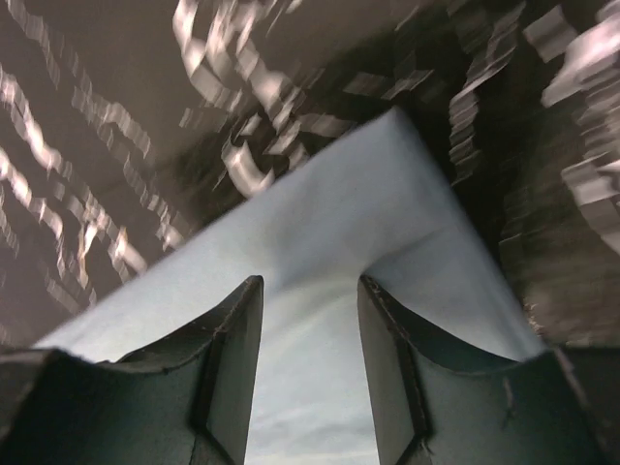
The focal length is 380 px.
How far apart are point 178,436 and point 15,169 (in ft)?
0.67

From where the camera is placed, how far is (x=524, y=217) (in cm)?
12.6

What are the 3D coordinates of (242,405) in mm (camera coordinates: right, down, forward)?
(-20, 48, 108)

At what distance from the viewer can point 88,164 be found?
0.18 metres

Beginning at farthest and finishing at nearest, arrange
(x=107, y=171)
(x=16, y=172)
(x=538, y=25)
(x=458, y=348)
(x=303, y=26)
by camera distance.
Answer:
(x=16, y=172) → (x=107, y=171) → (x=303, y=26) → (x=538, y=25) → (x=458, y=348)

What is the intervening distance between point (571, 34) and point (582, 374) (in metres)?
0.11

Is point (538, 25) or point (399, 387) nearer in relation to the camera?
point (399, 387)

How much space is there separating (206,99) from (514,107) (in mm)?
108

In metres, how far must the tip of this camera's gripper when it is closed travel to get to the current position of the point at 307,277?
0.01

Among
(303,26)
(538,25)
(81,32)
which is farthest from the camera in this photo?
(81,32)

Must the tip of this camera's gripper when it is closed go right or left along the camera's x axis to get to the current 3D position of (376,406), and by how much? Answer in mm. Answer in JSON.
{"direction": "right", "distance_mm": 21}

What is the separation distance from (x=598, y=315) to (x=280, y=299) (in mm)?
122

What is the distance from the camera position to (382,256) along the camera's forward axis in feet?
0.49

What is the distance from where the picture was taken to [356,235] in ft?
0.49

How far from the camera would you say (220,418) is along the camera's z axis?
0.274 ft

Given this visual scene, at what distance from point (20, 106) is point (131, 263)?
0.09 m

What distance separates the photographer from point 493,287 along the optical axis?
0.14m

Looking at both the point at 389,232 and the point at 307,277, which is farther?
the point at 307,277

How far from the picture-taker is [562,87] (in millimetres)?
108

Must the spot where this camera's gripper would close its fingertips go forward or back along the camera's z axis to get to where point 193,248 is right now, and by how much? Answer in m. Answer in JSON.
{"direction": "forward", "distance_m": 0.029}

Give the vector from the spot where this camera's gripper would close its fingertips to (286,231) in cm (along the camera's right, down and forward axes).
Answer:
(-1.0, -2.2, 0.9)

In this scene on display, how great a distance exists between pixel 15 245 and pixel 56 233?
4.1cm

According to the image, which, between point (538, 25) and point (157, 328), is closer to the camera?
point (538, 25)

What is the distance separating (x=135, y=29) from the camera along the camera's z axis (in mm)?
145

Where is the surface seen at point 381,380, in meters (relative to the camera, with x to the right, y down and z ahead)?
(0.019, 0.040, 0.104)

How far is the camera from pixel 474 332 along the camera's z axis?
0.15 meters

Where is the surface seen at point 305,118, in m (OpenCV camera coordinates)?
(-0.003, -0.043, 0.137)
